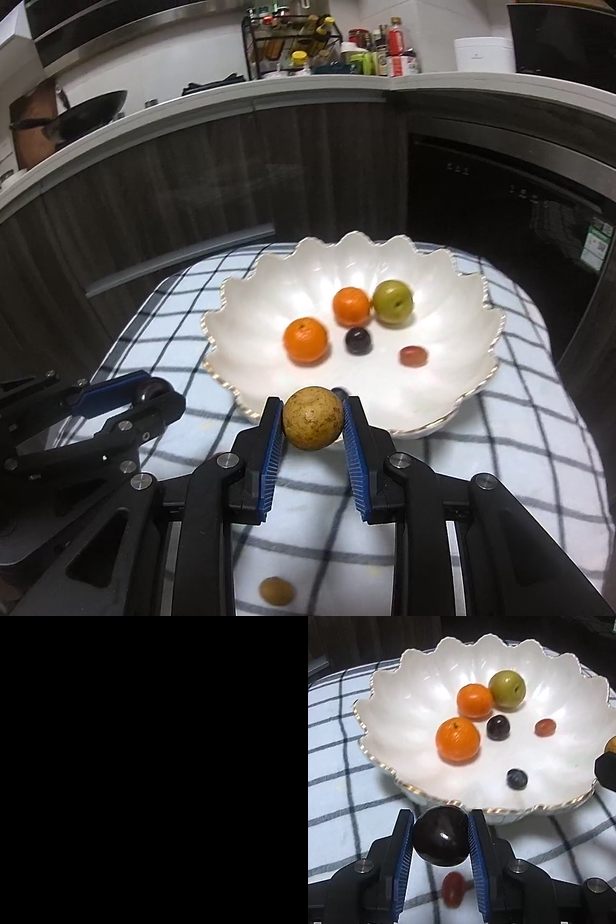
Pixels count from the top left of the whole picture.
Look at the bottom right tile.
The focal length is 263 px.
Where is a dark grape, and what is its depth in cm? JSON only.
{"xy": [497, 727], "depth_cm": 28.2}
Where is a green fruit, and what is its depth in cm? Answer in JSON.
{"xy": [506, 689], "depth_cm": 30.3}
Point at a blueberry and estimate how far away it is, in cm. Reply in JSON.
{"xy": [517, 779], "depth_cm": 23.8}
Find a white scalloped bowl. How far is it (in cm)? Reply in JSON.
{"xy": [401, 699], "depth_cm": 31.5}
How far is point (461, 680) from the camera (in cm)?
35.6
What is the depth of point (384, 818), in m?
0.24
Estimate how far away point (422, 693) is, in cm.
33.5
